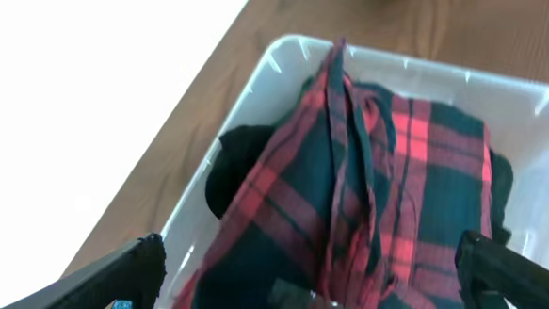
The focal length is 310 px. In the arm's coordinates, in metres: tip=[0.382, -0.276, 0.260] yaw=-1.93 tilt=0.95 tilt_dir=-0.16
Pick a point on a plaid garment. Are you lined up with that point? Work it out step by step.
Plaid garment: at (414, 167)
Going straight down, the gripper lands at: (343, 268)
Offset right in the image ≈ 0.049 m
Offset up in the image ≈ 0.065 m
Image right, in the arm's axes = (cos(yaw), sin(yaw)) = (cos(-1.93), sin(-1.93)) = (-0.352, -0.936)
Image up, in the arm's axes = (-sin(yaw), cos(yaw)) = (0.936, -0.352)
Move = offset right × image right + offset up × image up = 0.049 × (-0.352, -0.936) + 0.065 × (0.936, -0.352) = (0.044, -0.069) m
Goal = tip + move = (0.382, -0.276) + (0.044, -0.069) = (0.426, -0.345) m
Distance to move = √(0.044² + (-0.069)²) = 0.082 m
Lined up (within 0.02 m)? 0.082 ≥ 0.02, so no
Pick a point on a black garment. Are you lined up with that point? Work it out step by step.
Black garment: at (235, 162)
Going straight down, the gripper lands at: (343, 268)
Offset right in the image ≈ -0.094 m
Offset up in the image ≈ 0.088 m
Image right, in the arm's axes = (cos(yaw), sin(yaw)) = (cos(-1.93), sin(-1.93)) = (-0.352, -0.936)
Image up, in the arm's axes = (-sin(yaw), cos(yaw)) = (0.936, -0.352)
Move = offset right × image right + offset up × image up = -0.094 × (-0.352, -0.936) + 0.088 × (0.936, -0.352) = (0.115, 0.057) m
Goal = tip + move = (0.382, -0.276) + (0.115, 0.057) = (0.497, -0.219) m
Distance to move = √(0.115² + 0.057²) = 0.128 m
Lined up (within 0.02 m)? 0.128 ≥ 0.02, so no
